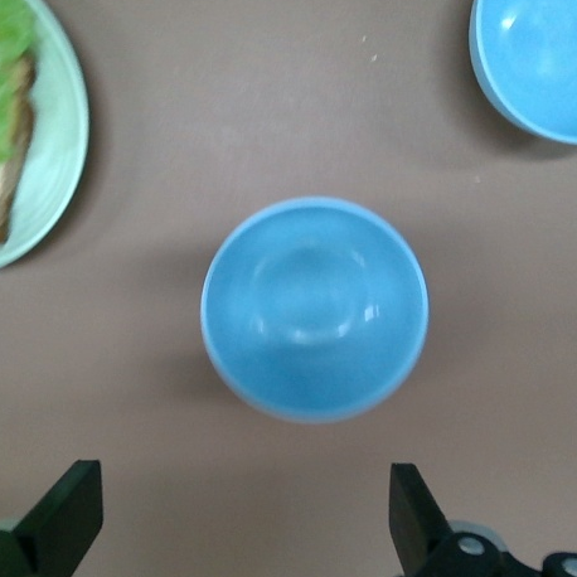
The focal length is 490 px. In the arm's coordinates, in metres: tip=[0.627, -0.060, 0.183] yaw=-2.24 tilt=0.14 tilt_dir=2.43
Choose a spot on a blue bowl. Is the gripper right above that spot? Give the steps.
Blue bowl: pixel (315, 299)
Going straight down, the gripper lands at: (264, 325)
Gap right in the image ≈ 0.034 m
Gap up in the image ≈ 0.017 m
Image right, in the arm's axes = (cos(yaw), sin(yaw)) = (cos(-2.24), sin(-2.24)) = (-0.620, -0.784)
Image up, in the arm's axes = (-sin(yaw), cos(yaw)) = (0.784, -0.620)
Move = gap right * image right + gap up * image up = 0.034 * (-0.620, -0.784) + 0.017 * (0.784, -0.620) = (-0.008, -0.037) m
Target = tip + move = (0.627, -0.060) + (-0.008, -0.037) = (0.619, -0.097) m
Distance to move = sqrt((-0.008)^2 + (-0.037)^2) = 0.038 m
Lined up (within 0.02 m)? 0.038 >= 0.02, so no
